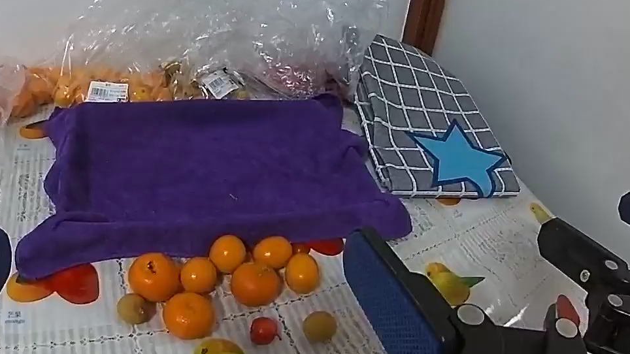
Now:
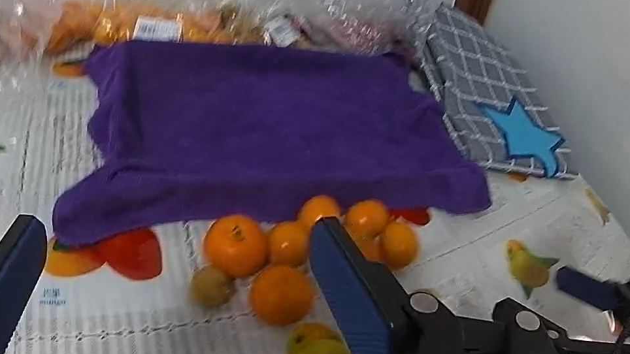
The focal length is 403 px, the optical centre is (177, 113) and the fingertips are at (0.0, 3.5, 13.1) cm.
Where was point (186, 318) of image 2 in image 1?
[114, 333]
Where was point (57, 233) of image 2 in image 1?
[19, 269]
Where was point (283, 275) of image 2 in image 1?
[187, 301]
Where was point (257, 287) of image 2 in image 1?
[167, 309]
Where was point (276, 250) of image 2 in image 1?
[186, 280]
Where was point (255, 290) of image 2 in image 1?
[166, 312]
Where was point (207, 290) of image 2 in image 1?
[127, 312]
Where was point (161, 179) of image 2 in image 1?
[99, 226]
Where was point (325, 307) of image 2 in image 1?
[231, 327]
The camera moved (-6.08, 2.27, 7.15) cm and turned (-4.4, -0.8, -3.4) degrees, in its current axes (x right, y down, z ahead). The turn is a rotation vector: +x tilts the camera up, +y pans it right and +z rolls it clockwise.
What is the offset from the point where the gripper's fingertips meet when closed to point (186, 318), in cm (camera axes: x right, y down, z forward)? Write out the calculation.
Match in image 1: (114, 333)
Lens distortion: too large to triangulate
Depth by eye ≈ 22.5 cm
Right of the camera ≈ 0.6 cm
Down from the camera ≈ 12.6 cm
Offset = (right, down, depth) - fingertips = (0.6, 12.6, 22.5) - (0.0, 3.5, 13.1) = (0.6, 9.1, 9.4) cm
Between the fingers? no
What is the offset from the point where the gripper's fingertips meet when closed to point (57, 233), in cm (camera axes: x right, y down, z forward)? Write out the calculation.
Match in image 1: (19, 269)
Lens distortion: too large to triangulate
Depth by eye ≈ 25.8 cm
Right of the camera ≈ -8.2 cm
Down from the camera ≈ 8.2 cm
Offset = (right, down, depth) - fingertips = (-8.2, 8.2, 25.8) - (0.0, 3.5, 13.1) = (-8.2, 4.7, 12.7) cm
Between the fingers? no
